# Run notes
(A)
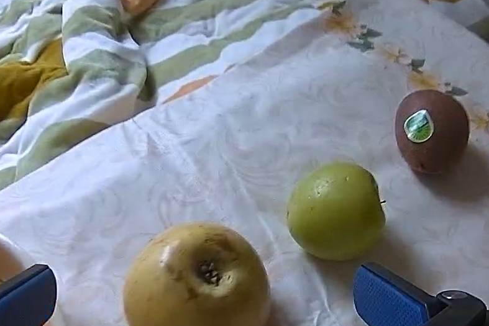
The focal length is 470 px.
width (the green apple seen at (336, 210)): 5.1 centimeters.
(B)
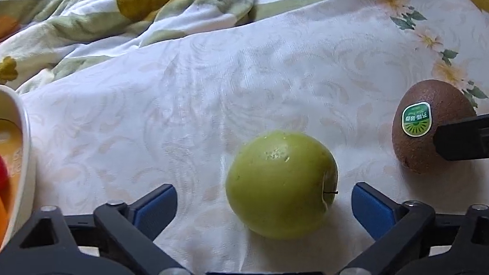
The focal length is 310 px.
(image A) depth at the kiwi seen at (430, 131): 26.0 centimeters.
